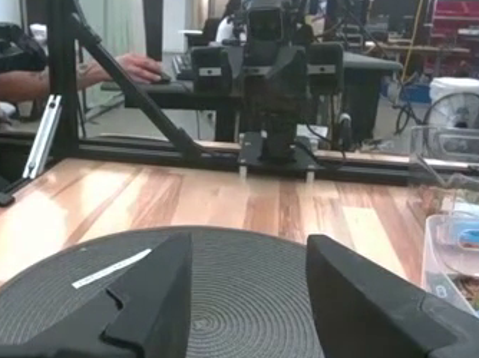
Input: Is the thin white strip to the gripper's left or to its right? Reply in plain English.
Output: The answer is left.
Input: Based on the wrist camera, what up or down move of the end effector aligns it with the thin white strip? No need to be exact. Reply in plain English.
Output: I'd say 20cm down.
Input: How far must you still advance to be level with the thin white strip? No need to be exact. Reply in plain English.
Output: Estimated 29cm.
